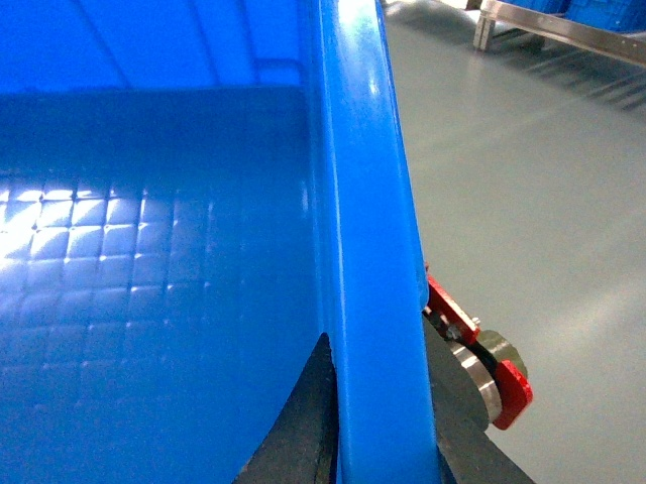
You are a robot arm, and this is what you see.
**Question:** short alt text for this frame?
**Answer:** Close-up of a glossy blue surface

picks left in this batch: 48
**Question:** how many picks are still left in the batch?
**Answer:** There are 48 picks left.

**Question:** Which has more distance from the camera: the point at column 483, row 368 or pixel column 265, row 23?
**Answer:** point at column 483, row 368

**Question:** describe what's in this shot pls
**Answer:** A big glossy blue object with a rounded edge fills most of the close-up view, with a red and metallic part beside it and a grey floor behind.

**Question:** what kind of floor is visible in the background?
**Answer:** It's a smooth, plain grey floor.

